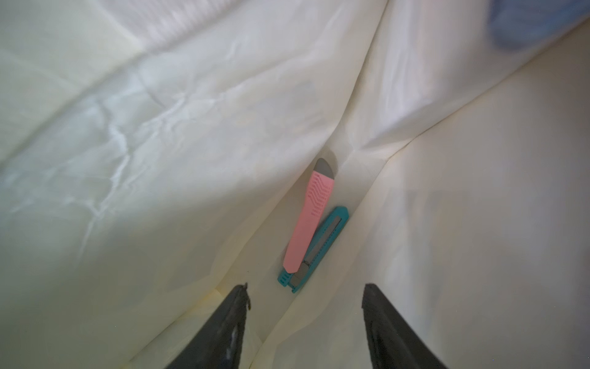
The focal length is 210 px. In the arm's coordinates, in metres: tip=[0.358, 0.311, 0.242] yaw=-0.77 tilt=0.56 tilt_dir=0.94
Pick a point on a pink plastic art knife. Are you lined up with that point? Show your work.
Pink plastic art knife: pixel (308, 221)
Where the gripper would land: (311, 232)
Gap right in the image ≈ -0.004 m
Gap up in the image ≈ 0.016 m
Image right, in the arm's axes = (cos(yaw), sin(yaw)) = (cos(-0.77), sin(-0.77)) = (0.718, -0.696)
Image up, in the arm's axes = (-sin(yaw), cos(yaw)) = (0.696, 0.718)
Move = gap right × image right + gap up × image up = -0.004 × (0.718, -0.696) + 0.016 × (0.696, 0.718) = (0.008, 0.014) m
Target = tip + move = (0.358, 0.311) + (0.008, 0.014) = (0.366, 0.325) m
Distance to move = √(0.008² + 0.014²) = 0.016 m
Lined up (within 0.02 m)? 0.016 < 0.02, so yes
